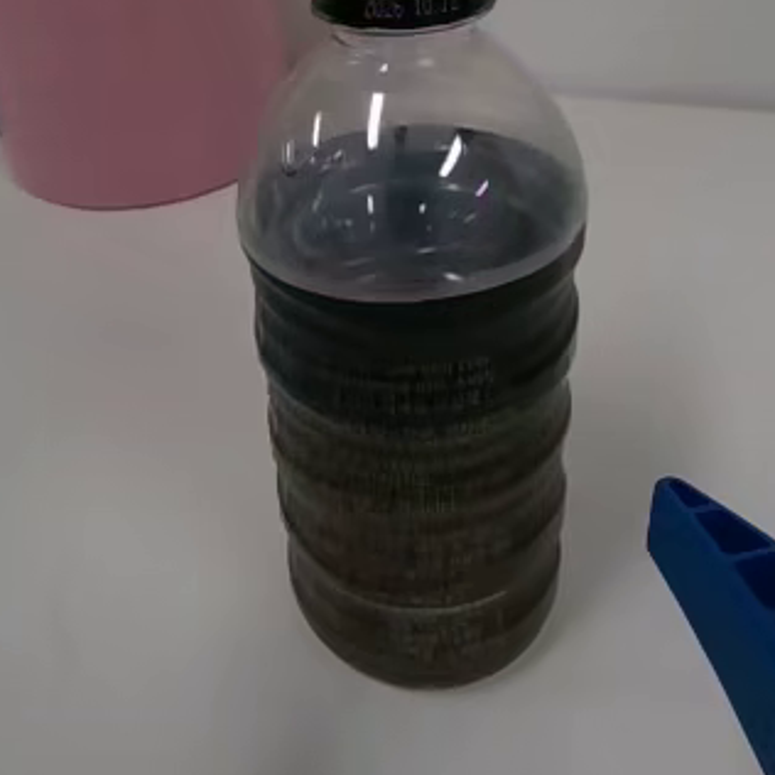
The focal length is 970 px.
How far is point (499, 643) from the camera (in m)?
0.223
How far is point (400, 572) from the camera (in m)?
0.207
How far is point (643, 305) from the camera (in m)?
0.344
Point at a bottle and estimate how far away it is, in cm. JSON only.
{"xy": [413, 241], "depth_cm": 16.7}
